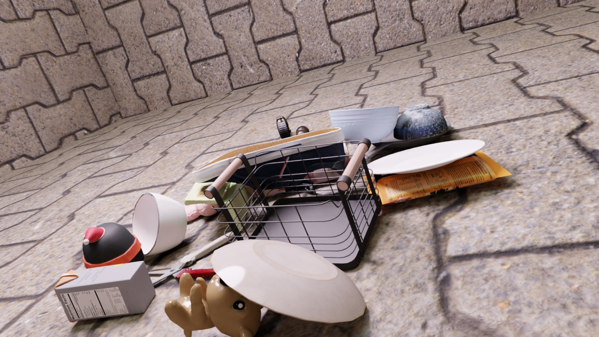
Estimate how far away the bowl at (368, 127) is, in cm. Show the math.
Edge pixels: (331, 121), (398, 117)
Actual size: about 14.4 cm
Apparent size = sqrt((398 - 331)^2 + (121 - 117)^2) = 67 px
Focal length: about 430 px
Distance from the camera = focal length * actual size / apparent size = 430 * 14.4 / 67 = 92.4 cm
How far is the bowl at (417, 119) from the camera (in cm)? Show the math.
Edge pixels: (393, 133), (447, 125)
Actual size: about 11.8 cm
Apparent size = sqrt((447 - 393)^2 + (133 - 125)^2) = 55 px
Distance from the camera = focal length * actual size / apparent size = 430 * 11.8 / 55 = 92.3 cm
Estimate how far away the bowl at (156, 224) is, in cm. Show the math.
Edge pixels: (152, 192), (152, 255)
Actual size: about 11.8 cm
Apparent size = 255 - 192 = 63 px
Distance from the camera = focal length * actual size / apparent size = 430 * 11.8 / 63 = 80.5 cm
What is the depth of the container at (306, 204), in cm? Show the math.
Edge pixels: (206, 197), (379, 197)
Actual size: about 26.6 cm
Apparent size = 379 - 206 = 173 px
Distance from the camera = focal length * actual size / apparent size = 430 * 26.6 / 173 = 66.1 cm
